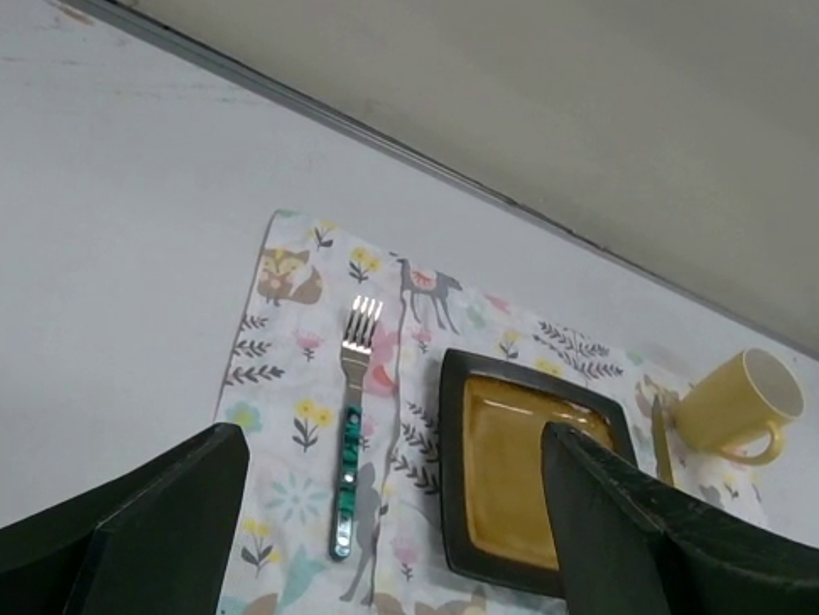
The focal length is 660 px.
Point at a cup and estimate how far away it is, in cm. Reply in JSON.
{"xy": [750, 396], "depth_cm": 60.6}
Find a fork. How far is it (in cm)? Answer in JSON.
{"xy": [363, 318], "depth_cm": 55.2}
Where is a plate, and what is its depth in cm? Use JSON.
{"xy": [498, 404], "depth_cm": 56.6}
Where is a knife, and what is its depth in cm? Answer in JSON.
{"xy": [656, 411], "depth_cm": 67.6}
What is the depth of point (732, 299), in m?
0.894
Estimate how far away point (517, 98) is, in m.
0.680
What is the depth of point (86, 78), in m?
0.553
